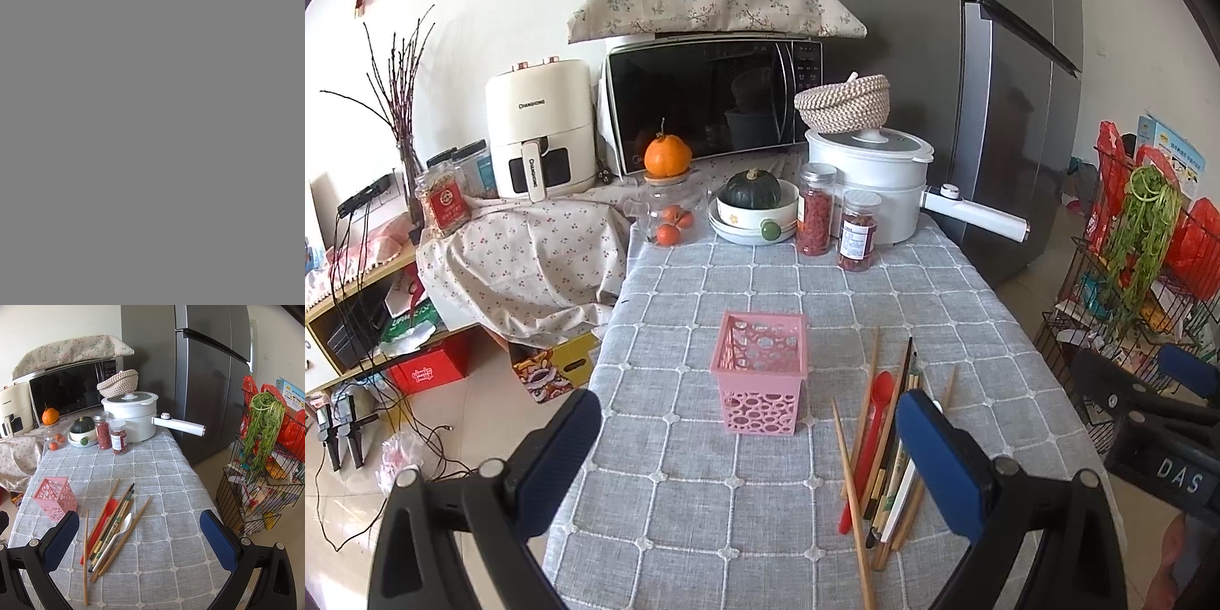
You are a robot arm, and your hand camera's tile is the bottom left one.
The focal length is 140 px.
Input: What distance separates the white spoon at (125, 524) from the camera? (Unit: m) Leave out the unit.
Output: 0.303
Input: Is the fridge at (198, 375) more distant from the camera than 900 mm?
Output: no
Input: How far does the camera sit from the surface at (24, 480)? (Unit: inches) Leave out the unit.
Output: 22.0
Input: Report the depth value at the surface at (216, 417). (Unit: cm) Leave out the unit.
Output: 82.6
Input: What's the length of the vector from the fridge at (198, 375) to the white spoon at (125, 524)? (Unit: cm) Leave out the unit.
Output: 65.8
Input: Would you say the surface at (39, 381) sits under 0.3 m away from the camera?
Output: no
